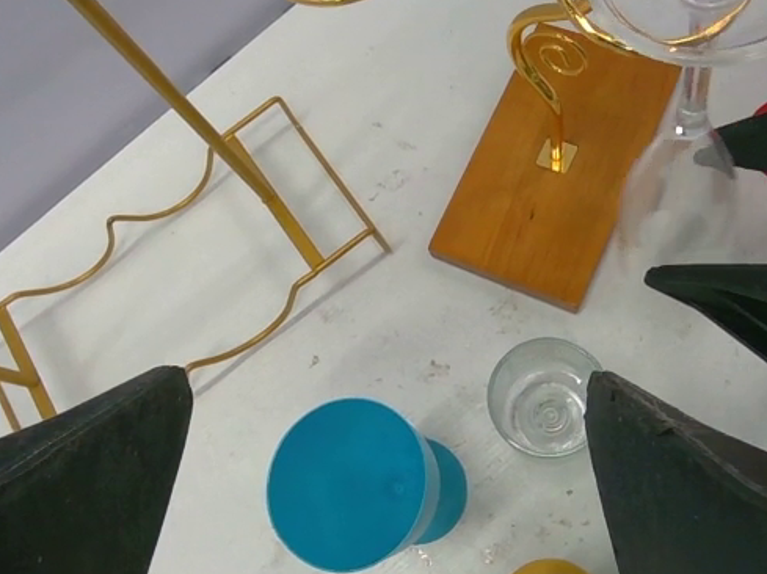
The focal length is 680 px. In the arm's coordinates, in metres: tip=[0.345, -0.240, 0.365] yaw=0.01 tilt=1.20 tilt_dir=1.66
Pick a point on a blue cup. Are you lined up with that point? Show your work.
Blue cup: pixel (352, 486)
Spot straight below the gripper: (494, 478)
Error right in the picture ~ -0.065 m
Error up in the picture ~ -0.012 m
Picture right, in the arm's axes = (cos(yaw), sin(yaw)) = (cos(0.01), sin(0.01)) = (1.000, 0.010)
Picture up, in the arm's axes = (-sin(yaw), cos(yaw)) = (-0.010, 1.000)
Move = error right * picture right + error up * picture up = -0.065 * (1.000, 0.010) + (-0.012) * (-0.010, 1.000) = (-0.065, -0.013) m
Target = tip + move = (0.345, -0.240) + (-0.065, -0.013) = (0.280, -0.253) m
Length of the move = sqrt((-0.065)**2 + (-0.013)**2) = 0.066 m
Lined up (within 0.02 m)? 0.066 >= 0.02, so no
